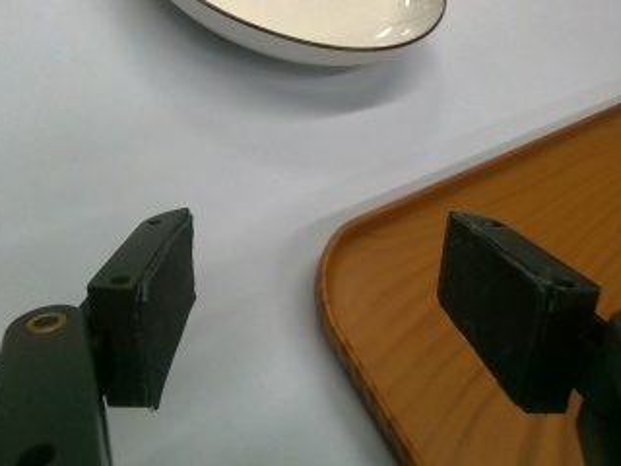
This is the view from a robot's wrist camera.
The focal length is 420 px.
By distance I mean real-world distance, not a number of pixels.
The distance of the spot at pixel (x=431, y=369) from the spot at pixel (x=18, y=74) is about 19.9 cm.
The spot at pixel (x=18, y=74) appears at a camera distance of 16.0 cm.
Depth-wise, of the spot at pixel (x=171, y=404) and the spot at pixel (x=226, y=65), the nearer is the spot at pixel (x=171, y=404).
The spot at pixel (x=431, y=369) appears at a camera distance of 15.7 cm.
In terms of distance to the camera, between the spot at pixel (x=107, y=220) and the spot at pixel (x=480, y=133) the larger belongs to the spot at pixel (x=480, y=133).
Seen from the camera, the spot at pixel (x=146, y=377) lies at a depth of 7.1 cm.
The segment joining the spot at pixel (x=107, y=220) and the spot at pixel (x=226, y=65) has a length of 10.2 cm.
